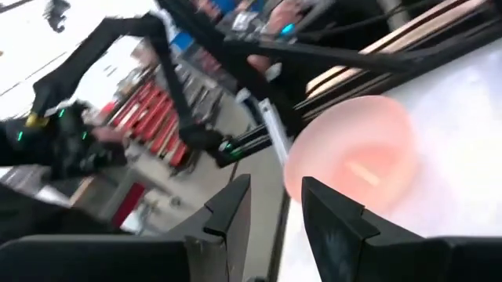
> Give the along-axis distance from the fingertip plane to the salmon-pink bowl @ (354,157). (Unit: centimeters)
That'd be 24.3 cm.
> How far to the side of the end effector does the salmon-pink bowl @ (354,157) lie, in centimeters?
About 13.8 cm to the right, I think.
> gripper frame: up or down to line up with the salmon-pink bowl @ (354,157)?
The gripper should go down.
